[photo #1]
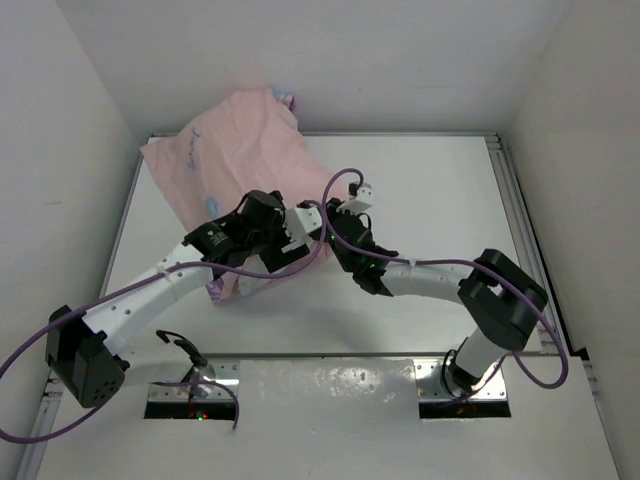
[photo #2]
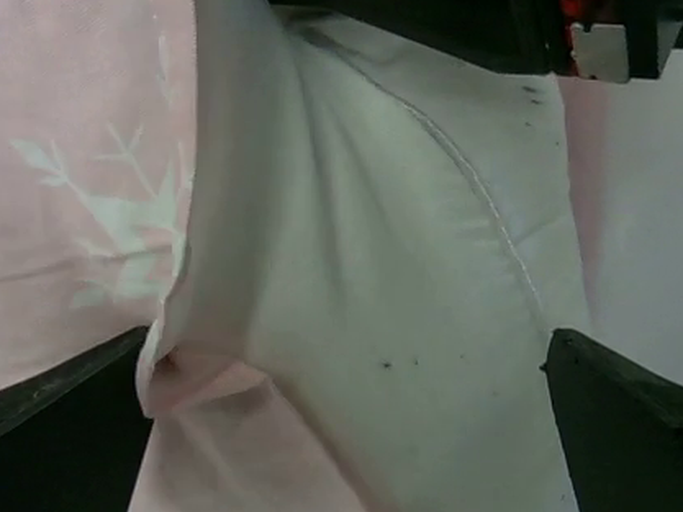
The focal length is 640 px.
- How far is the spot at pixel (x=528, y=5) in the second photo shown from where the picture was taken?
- about 0.081m
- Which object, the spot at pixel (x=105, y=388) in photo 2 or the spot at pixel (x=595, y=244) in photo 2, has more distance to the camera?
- the spot at pixel (x=595, y=244) in photo 2
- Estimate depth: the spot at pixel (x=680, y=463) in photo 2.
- about 0.082m
